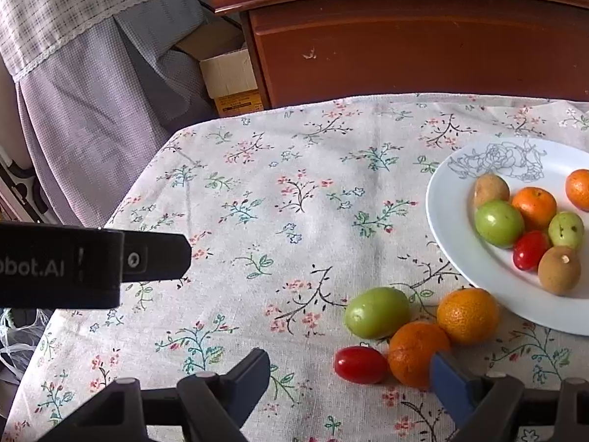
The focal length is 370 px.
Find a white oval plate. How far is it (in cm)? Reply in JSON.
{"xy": [457, 196], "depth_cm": 25.5}
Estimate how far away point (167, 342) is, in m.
0.214
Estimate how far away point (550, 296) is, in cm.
19.2
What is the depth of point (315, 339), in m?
0.205
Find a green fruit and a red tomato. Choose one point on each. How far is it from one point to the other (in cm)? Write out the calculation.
Green fruit: at (377, 312), depth ≈ 19.0 cm
Red tomato: at (361, 363), depth ≈ 17.8 cm
Offset in the image plane ≈ 2.6 cm
Depth offset = 19.0 − 17.8 = 1.2 cm
Straight-line distance = √(offset in the image plane² + depth offset²) = √(2.6² + 1.2²) = 2.9 cm
